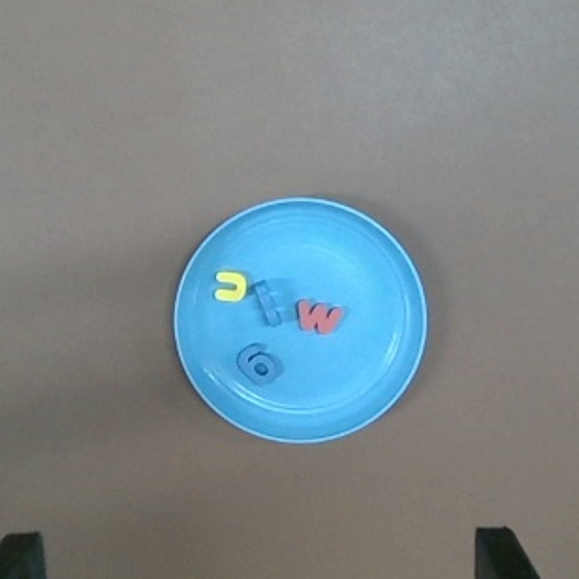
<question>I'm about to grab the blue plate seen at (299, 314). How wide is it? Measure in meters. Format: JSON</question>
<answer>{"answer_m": 0.196}</answer>
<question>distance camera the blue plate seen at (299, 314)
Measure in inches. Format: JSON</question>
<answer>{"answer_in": 23.2}</answer>
